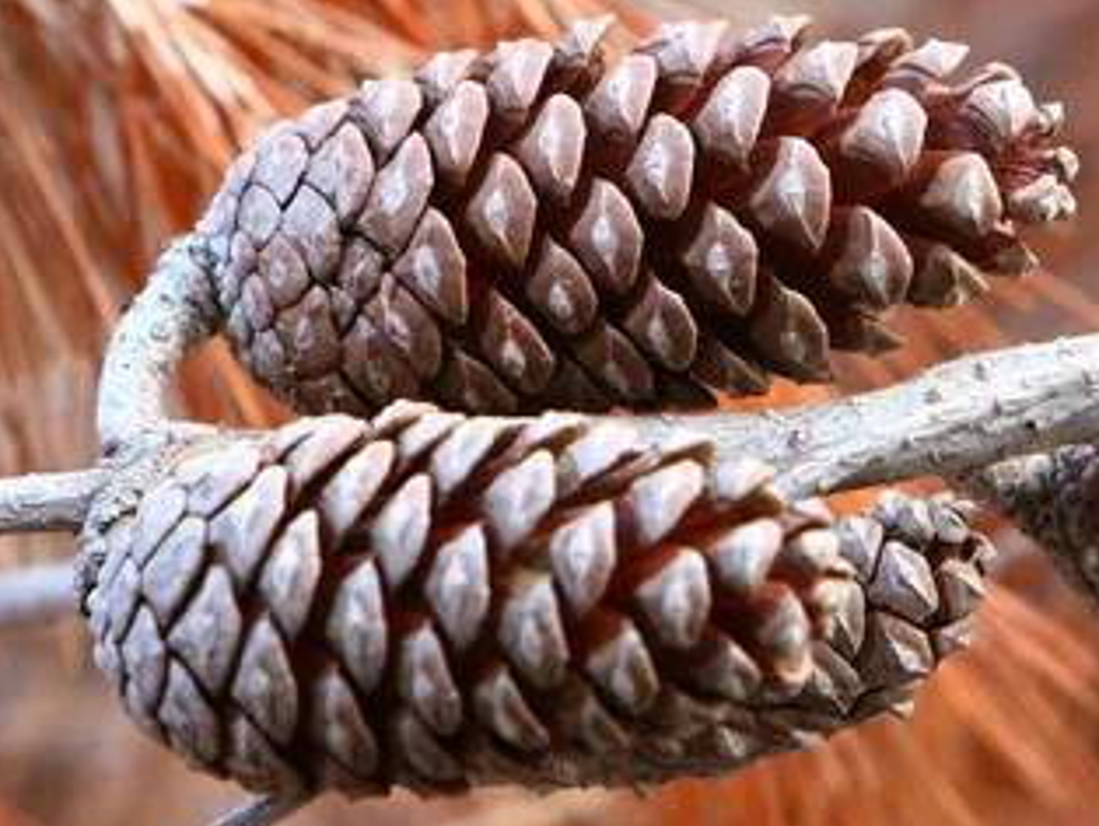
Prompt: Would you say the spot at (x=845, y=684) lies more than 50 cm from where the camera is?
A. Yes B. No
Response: B.

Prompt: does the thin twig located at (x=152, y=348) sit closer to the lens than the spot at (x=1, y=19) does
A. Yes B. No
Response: A.

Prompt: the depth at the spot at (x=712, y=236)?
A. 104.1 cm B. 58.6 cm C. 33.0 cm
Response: C.

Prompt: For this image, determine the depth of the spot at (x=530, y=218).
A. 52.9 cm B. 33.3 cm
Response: B.

